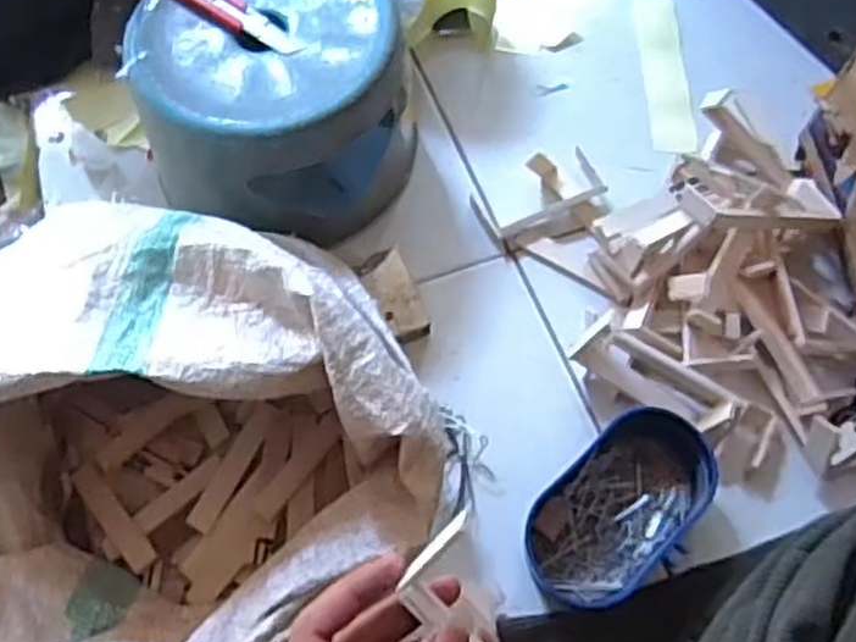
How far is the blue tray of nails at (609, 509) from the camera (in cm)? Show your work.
Endpoints: (699, 432), (540, 593)
Real size ≈ 16.5 cm
Size in pixels = √((699 - 540)² + (593 - 432)²) = 226 px
Focal length ≈ 830 px
Distance = focal length × real size / size in pixels = 830 × 16.5 / 226 = 60.6 cm
